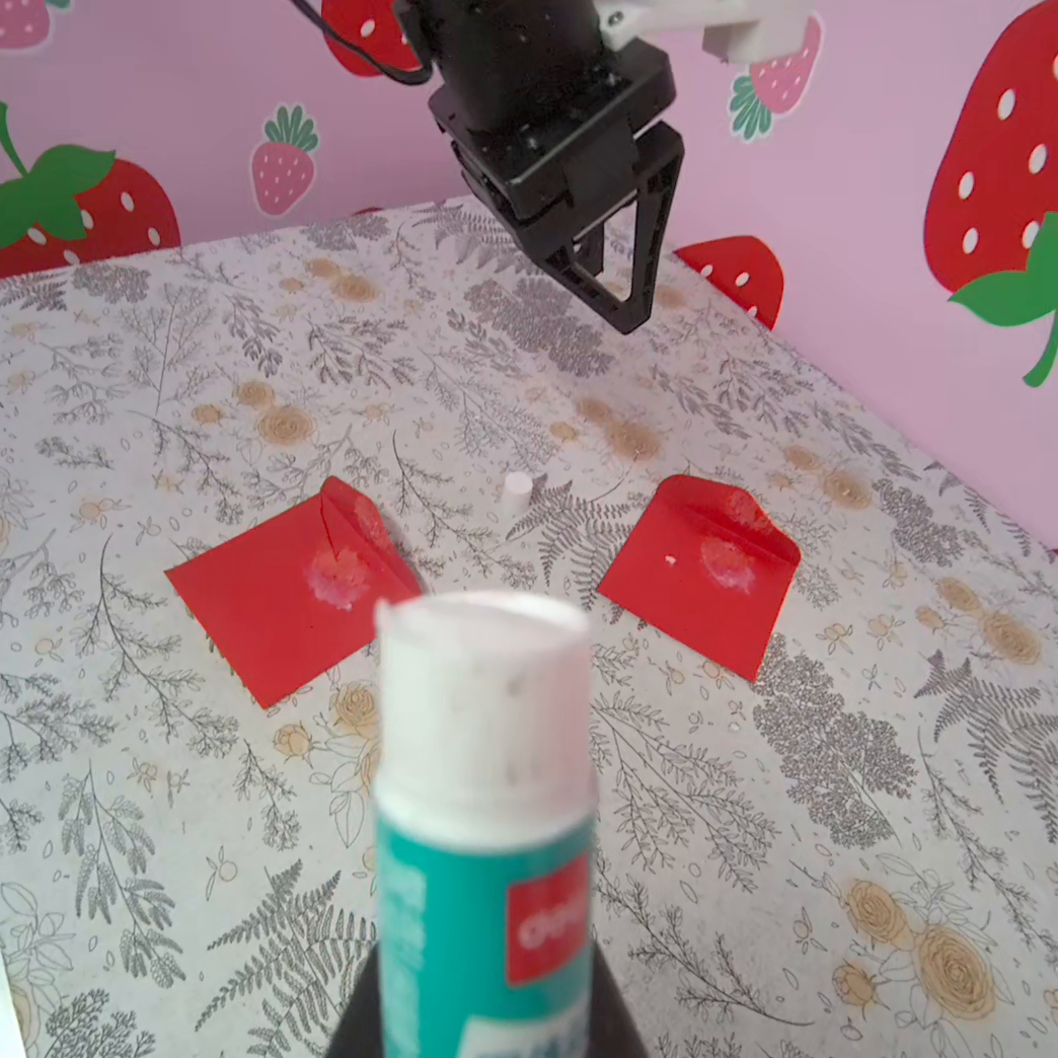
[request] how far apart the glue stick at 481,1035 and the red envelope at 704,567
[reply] 42.6 centimeters
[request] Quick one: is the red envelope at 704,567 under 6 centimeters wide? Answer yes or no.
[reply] no
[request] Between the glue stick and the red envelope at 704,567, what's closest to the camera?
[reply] the glue stick
